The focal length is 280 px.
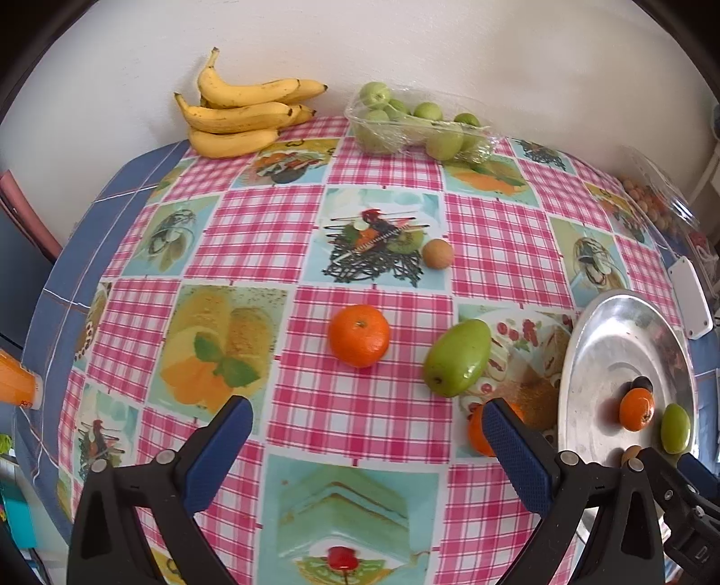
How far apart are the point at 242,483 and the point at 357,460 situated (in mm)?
83

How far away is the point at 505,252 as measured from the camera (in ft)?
0.75

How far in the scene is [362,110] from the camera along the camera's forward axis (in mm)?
278

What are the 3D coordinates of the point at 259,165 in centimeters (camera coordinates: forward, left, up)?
(30.1, 13.6, 19.7)

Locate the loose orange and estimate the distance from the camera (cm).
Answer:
(358, 335), 16.4 cm

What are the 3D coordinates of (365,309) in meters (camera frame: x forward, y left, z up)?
(0.173, 0.000, 0.005)

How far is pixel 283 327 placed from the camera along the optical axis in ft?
0.67

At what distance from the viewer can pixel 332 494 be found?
5.93 inches

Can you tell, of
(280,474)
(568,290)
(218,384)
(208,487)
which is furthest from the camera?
(568,290)

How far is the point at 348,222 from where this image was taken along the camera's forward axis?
24.7cm

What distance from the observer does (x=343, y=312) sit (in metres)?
0.17

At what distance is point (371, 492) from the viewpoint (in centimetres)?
15.1

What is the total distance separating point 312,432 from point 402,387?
67 millimetres

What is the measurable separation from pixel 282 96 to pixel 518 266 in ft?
1.21

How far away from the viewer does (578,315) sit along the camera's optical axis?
199mm

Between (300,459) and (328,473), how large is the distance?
21 mm

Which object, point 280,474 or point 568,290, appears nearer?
point 280,474

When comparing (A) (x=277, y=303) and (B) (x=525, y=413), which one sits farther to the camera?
(A) (x=277, y=303)
